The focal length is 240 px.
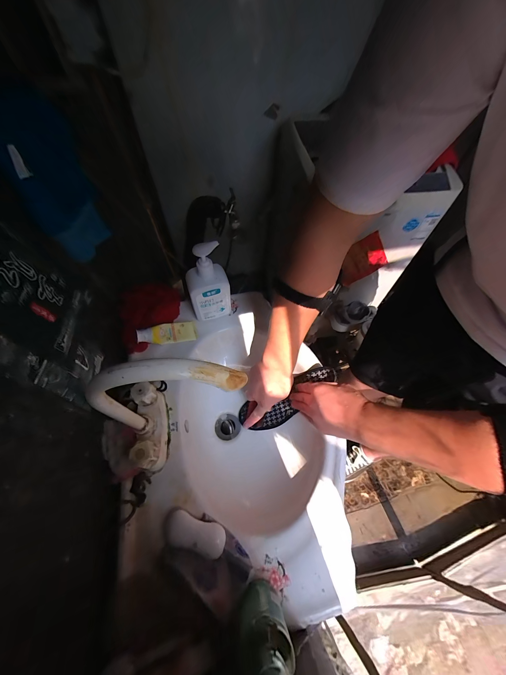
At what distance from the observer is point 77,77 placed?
40.4cm

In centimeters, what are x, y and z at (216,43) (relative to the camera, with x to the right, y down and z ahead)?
(-9.1, -73.6, 59.3)

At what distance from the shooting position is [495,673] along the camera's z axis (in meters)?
0.802

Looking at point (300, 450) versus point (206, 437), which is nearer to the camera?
point (300, 450)

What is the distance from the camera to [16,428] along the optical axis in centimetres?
24.2

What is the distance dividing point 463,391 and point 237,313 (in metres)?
0.461

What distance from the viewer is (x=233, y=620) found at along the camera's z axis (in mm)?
294

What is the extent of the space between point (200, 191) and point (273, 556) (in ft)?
3.680

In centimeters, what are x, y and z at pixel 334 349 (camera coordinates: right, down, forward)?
(45.7, 6.6, 132.5)

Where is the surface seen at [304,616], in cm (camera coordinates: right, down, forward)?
(6.7, 36.7, 31.2)

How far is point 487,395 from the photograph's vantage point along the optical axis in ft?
1.254

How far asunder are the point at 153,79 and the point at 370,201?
22.17 inches

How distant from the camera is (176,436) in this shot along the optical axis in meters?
0.423

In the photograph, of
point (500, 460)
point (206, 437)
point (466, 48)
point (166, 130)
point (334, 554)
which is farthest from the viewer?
point (166, 130)

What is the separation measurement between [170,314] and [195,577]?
447 millimetres

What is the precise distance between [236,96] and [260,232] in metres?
0.532

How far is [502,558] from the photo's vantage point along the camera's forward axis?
86.2 centimetres

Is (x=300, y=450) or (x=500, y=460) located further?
(x=300, y=450)

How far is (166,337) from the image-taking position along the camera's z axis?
1.667ft

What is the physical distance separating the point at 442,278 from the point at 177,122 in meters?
0.764

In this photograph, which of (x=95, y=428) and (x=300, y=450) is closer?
(x=95, y=428)

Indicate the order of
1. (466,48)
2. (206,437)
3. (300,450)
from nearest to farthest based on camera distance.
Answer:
(466,48) < (300,450) < (206,437)

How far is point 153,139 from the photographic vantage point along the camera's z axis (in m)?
0.664
